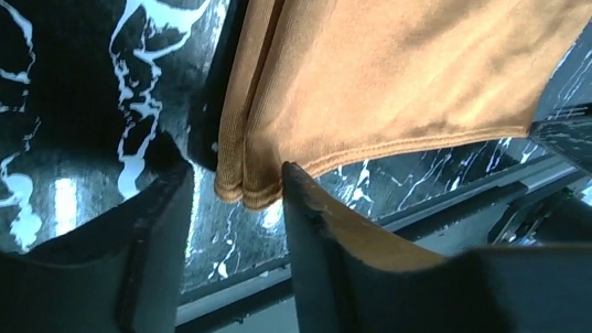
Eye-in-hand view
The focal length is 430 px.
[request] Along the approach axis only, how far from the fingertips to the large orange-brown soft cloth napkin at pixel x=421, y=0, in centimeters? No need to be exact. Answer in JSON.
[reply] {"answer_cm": 6}
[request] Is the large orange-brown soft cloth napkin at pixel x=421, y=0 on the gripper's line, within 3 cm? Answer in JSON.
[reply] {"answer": false}
